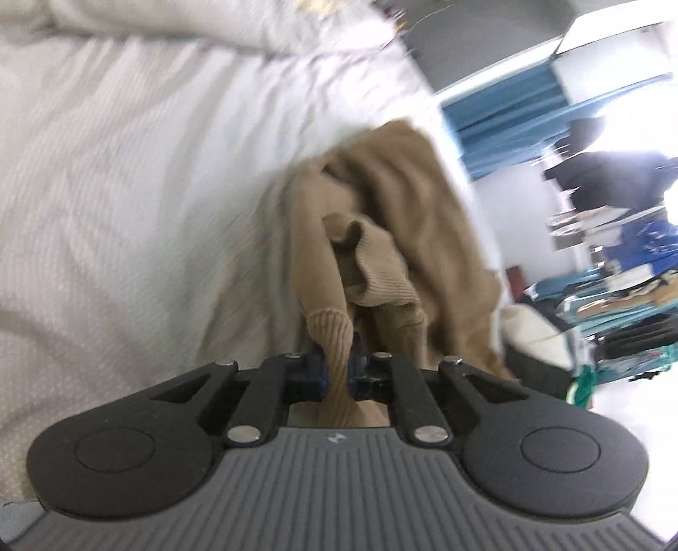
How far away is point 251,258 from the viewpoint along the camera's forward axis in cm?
31.6

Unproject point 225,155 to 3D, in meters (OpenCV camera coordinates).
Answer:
(-0.125, -0.123, 0.318)

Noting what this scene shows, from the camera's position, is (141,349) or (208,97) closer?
(141,349)

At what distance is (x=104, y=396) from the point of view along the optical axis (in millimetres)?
175

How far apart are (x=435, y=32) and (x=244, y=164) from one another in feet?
5.02

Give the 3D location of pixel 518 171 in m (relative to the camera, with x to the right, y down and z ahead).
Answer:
(1.383, -0.734, 2.093)

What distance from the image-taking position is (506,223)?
2.33 m

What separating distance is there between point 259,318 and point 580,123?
7.235 ft

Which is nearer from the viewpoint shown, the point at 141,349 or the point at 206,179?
the point at 141,349

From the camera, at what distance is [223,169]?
0.31 metres

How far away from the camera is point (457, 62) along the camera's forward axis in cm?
128.5

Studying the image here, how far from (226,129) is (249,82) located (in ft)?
0.34

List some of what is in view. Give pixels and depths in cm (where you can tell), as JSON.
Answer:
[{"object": "white dotted bedsheet", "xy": [127, 203], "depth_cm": 22.5}, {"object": "tan sweatshirt", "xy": [407, 220]}]

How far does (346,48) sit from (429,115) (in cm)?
38.0

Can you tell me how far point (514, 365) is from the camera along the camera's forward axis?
0.72 m

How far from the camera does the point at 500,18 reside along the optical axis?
1.03 metres

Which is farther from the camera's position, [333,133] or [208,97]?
[333,133]

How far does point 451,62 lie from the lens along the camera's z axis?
51.12 inches
